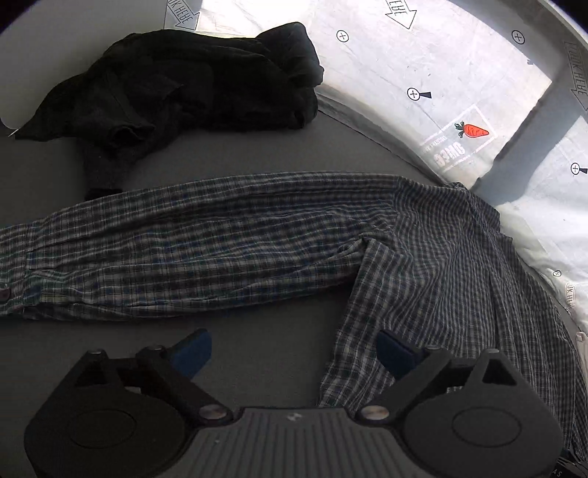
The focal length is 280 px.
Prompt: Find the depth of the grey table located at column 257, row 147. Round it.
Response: ~14 inches

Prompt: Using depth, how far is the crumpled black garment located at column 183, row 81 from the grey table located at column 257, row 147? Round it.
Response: ~6 inches

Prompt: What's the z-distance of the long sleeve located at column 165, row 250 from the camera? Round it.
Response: ~8 inches

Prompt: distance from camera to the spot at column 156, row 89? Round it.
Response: ~11 inches

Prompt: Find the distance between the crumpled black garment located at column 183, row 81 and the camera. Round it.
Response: ~12 inches

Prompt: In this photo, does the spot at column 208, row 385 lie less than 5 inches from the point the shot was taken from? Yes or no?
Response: no

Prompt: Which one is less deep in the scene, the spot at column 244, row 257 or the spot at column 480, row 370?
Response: the spot at column 480, row 370

